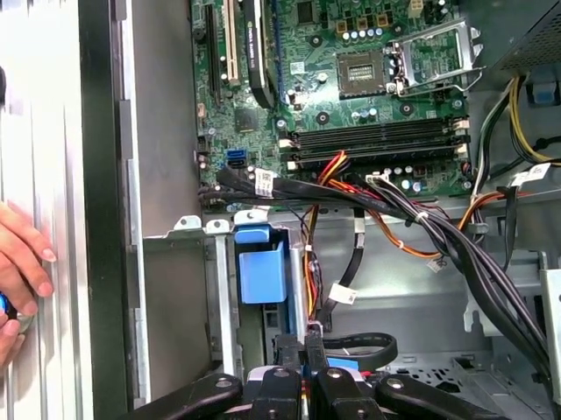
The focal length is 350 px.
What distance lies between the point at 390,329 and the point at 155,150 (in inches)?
9.90

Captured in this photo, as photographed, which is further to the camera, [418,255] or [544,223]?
[418,255]

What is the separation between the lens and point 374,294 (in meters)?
0.320

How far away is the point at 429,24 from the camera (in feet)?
1.006

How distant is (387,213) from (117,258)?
181mm

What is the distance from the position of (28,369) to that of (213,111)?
33.3 cm

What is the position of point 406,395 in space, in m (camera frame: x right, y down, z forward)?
(0.037, 0.053, 0.100)

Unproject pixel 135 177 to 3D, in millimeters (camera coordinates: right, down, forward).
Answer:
(-74, -19, 178)

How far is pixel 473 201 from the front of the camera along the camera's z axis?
0.280 m

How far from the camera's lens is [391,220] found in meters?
0.317

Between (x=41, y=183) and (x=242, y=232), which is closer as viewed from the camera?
(x=242, y=232)

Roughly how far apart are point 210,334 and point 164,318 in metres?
0.100

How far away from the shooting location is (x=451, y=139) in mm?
289

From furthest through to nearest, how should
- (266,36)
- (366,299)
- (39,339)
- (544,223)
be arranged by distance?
(39,339)
(366,299)
(266,36)
(544,223)

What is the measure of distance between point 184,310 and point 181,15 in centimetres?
26.7

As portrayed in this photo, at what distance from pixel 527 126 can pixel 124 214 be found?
33.3 centimetres

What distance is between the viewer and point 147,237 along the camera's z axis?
18.3cm

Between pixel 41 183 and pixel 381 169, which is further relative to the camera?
pixel 41 183

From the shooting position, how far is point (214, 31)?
13.03 inches

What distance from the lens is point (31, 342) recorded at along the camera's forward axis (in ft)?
1.196

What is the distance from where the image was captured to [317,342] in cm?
14.5

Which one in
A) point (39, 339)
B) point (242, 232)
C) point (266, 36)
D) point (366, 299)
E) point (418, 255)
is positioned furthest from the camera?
point (39, 339)

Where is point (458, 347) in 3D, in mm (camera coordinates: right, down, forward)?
(161, 120, 308)
